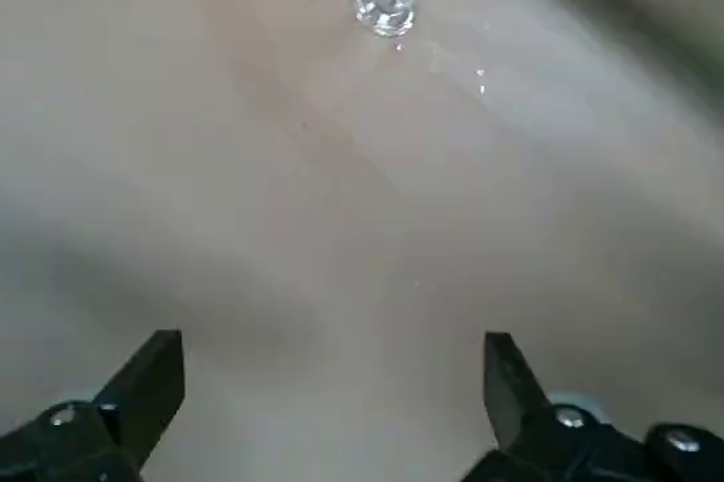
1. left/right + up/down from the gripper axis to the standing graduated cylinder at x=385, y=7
Right: 0.021 m; up: 0.160 m.
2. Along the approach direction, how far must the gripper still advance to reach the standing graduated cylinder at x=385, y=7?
0.330 m.
